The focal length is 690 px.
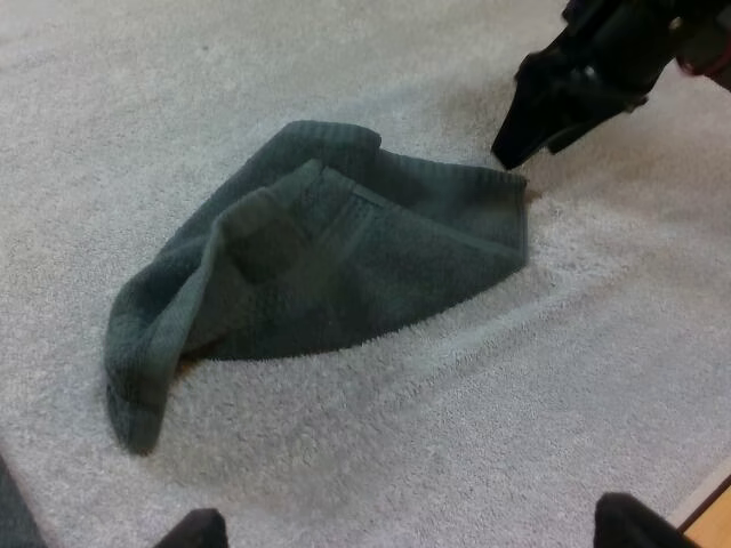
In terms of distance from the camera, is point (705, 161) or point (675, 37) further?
point (705, 161)

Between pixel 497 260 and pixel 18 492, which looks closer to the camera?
pixel 18 492

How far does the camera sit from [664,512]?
35.5cm

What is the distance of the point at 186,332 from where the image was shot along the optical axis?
35.4cm

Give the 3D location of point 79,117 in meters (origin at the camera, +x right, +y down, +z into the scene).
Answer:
(-0.202, -0.114, 0.471)

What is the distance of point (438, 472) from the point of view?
35.1 cm

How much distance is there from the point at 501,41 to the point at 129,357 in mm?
419

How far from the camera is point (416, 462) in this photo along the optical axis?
1.153 feet

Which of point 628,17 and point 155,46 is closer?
point 628,17

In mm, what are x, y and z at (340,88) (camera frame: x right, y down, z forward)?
(-30, -150, 530)

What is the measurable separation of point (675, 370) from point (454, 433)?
145 millimetres

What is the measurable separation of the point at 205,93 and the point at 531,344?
293mm

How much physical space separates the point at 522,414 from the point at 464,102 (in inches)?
10.54

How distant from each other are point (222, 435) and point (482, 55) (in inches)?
15.40

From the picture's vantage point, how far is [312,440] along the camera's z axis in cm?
35.1

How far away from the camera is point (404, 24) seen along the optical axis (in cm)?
58.4

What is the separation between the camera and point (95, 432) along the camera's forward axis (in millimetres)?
339

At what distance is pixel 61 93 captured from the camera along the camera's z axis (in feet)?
1.583

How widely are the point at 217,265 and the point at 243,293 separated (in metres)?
0.022

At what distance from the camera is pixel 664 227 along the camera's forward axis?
48.6 cm

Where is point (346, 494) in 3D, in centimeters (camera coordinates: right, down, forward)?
(-1.6, 10.1, 33.7)
